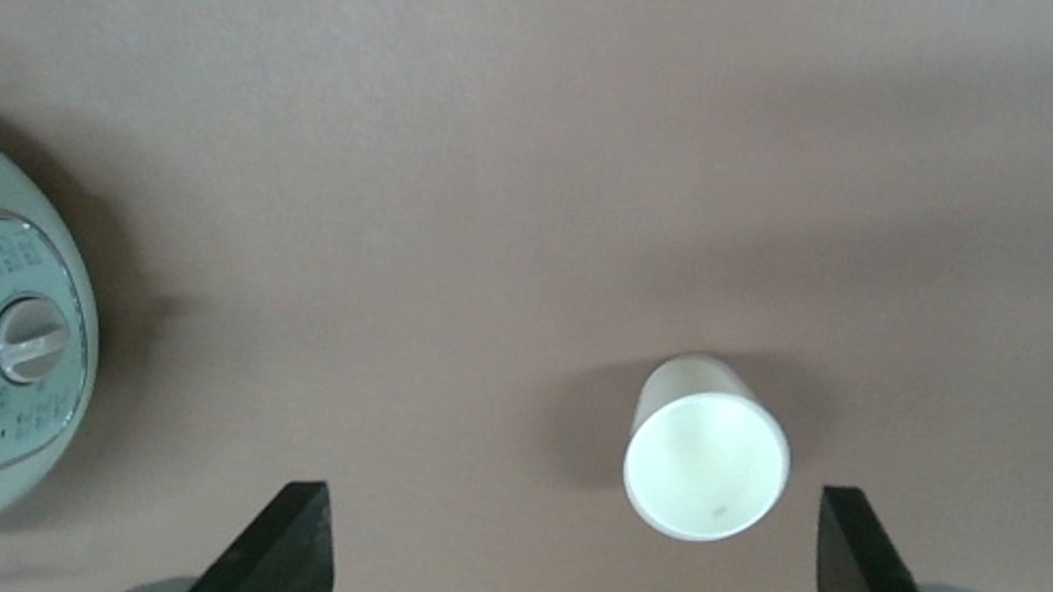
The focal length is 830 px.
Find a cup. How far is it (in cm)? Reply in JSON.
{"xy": [708, 462], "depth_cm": 40.3}
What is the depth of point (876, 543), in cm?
12.7
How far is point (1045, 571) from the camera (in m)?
0.510
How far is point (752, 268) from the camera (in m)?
0.471
